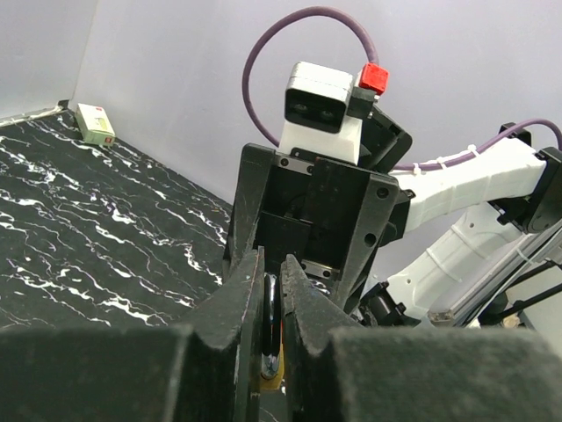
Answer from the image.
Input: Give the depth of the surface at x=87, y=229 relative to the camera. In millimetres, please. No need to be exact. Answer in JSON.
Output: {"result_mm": 590}
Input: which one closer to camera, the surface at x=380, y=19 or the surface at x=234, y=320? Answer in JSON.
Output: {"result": "surface at x=234, y=320"}
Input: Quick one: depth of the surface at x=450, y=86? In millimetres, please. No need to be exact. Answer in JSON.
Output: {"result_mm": 722}
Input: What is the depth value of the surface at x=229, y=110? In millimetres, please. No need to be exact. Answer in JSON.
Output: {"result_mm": 821}
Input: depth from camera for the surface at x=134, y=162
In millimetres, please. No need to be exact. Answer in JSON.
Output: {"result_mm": 813}
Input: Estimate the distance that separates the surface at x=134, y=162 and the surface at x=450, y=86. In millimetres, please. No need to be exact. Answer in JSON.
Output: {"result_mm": 657}
